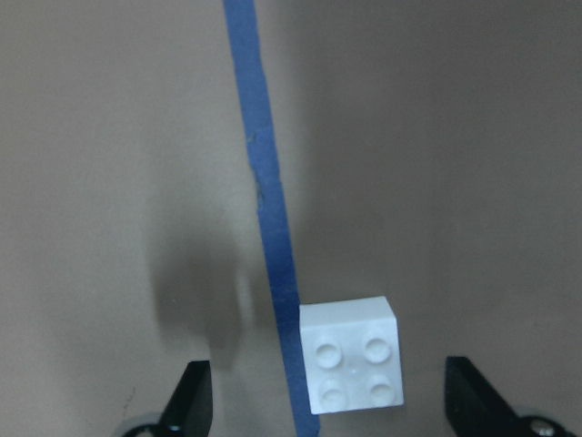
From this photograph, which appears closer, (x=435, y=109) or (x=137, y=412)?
(x=435, y=109)

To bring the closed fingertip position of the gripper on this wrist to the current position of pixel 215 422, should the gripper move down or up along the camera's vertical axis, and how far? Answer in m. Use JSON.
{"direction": "down", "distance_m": 0.025}

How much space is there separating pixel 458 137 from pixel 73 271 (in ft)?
0.488

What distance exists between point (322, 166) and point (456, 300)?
0.072 meters

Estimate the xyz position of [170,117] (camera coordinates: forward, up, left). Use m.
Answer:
(0.146, 0.036, 0.043)

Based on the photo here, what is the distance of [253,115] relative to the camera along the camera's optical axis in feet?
0.478

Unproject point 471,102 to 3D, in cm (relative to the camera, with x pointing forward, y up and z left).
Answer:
(14.3, 4.0, -6.1)

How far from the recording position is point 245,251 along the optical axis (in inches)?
6.13

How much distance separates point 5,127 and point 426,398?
18.7 cm

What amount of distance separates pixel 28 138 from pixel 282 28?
0.097 m

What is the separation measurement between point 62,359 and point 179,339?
0.158ft

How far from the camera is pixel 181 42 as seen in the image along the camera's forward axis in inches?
5.57

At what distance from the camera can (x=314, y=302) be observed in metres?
0.160

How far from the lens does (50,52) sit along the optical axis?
143 millimetres

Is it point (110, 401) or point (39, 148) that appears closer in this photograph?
point (39, 148)

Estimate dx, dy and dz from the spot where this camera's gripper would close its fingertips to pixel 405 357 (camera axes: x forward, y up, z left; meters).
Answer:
(0.003, 0.004, -0.031)

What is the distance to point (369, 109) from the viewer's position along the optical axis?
5.69 inches

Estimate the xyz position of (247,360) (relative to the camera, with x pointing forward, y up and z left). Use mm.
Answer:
(165, -55, 18)

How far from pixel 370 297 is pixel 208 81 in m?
0.097

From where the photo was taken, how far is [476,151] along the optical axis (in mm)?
147

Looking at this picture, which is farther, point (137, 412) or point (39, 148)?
point (137, 412)

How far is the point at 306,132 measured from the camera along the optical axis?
147 mm

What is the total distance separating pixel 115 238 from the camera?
0.511ft

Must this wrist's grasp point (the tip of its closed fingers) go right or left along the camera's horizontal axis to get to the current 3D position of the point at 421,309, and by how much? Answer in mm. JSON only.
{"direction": "right", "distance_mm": 36}

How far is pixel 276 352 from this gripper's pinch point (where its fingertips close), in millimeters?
20
